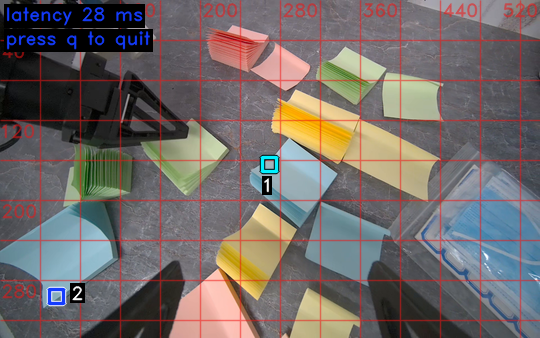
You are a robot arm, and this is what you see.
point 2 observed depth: 8.3 inches
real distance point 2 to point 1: 10.7 inches
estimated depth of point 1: 9.7 inches
